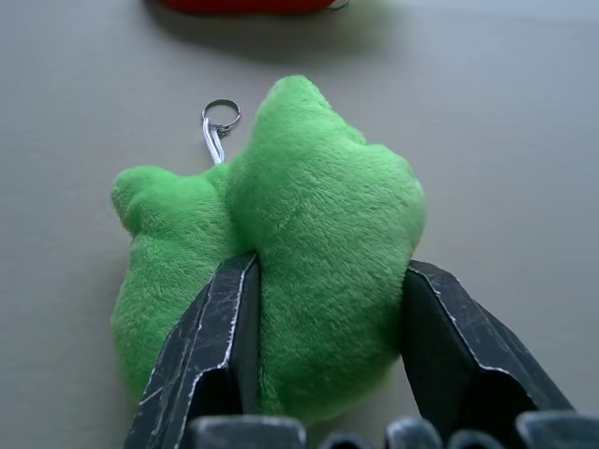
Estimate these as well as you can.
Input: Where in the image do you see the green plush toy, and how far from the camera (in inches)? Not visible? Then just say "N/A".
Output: (310, 234), 3 inches
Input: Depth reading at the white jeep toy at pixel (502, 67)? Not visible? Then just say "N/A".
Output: N/A
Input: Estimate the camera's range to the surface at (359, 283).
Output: Approximately 3 inches
